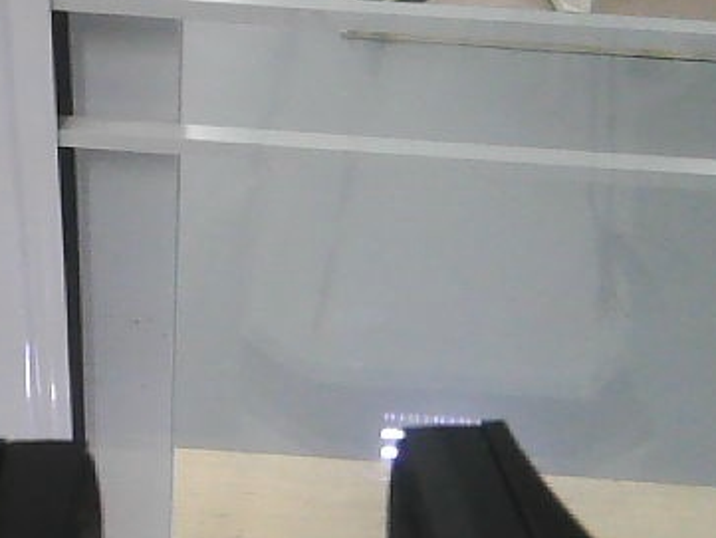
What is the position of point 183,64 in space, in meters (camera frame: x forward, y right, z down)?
(0.434, -0.079, -0.092)

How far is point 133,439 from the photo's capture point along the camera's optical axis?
57.3 centimetres

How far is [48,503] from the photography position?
9.5cm

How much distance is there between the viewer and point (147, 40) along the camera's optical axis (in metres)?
0.423

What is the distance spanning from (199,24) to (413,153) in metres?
0.116

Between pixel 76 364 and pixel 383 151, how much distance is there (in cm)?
20.2

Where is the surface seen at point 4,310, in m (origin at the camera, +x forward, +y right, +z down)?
(0.472, -0.176, 0.021)

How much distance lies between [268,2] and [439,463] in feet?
1.140

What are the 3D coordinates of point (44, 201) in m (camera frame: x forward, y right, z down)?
(0.440, -0.145, -0.031)

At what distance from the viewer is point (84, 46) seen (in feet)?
1.378

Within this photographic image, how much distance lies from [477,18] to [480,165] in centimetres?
8.4

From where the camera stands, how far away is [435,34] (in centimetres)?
41.3

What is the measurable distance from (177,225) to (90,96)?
0.081 m

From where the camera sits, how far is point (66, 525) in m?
0.093

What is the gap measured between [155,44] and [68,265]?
120 mm

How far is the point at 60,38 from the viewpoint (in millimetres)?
407

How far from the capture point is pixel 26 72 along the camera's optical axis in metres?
0.403

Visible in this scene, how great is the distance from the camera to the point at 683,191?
19.14 inches
